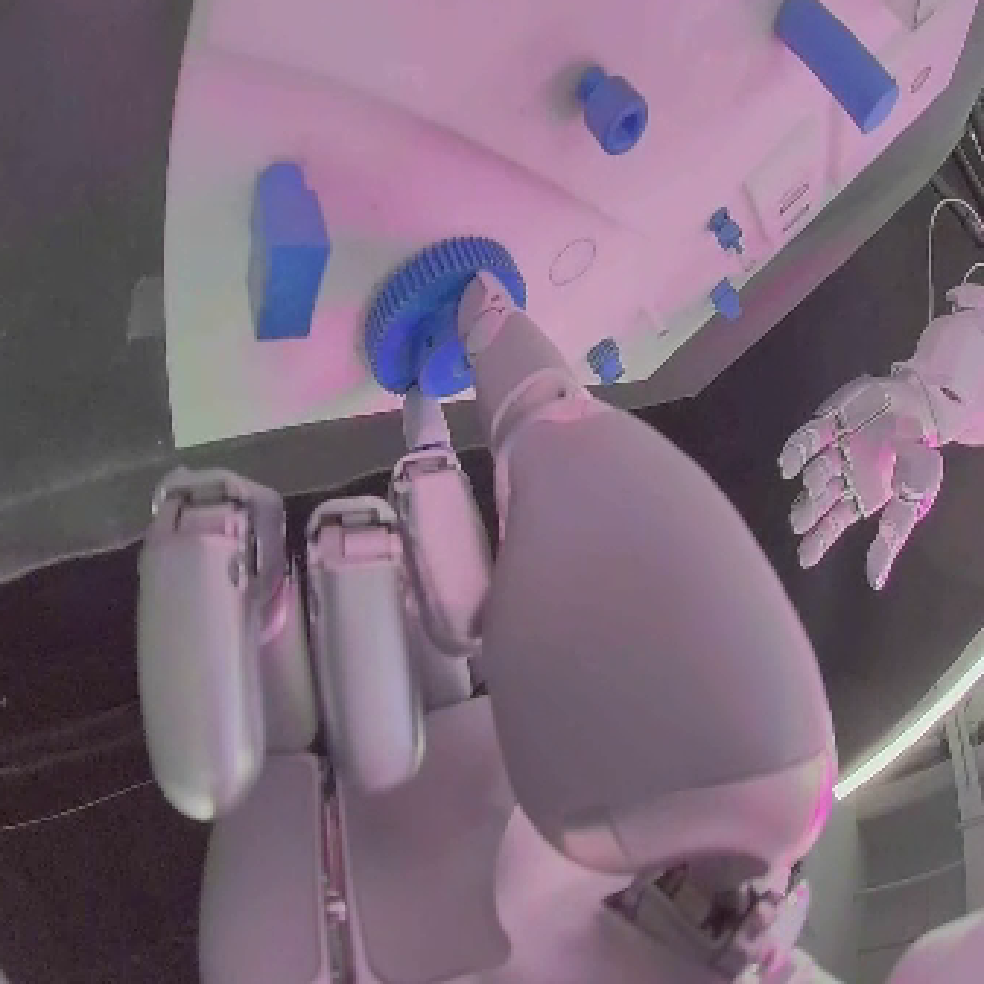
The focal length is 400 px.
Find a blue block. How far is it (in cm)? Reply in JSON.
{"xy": [287, 243], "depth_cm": 5.7}
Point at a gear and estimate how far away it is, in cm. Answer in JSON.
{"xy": [436, 316], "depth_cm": 11.8}
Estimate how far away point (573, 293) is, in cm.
18.3
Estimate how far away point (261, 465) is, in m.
0.154
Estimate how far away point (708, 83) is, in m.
0.091
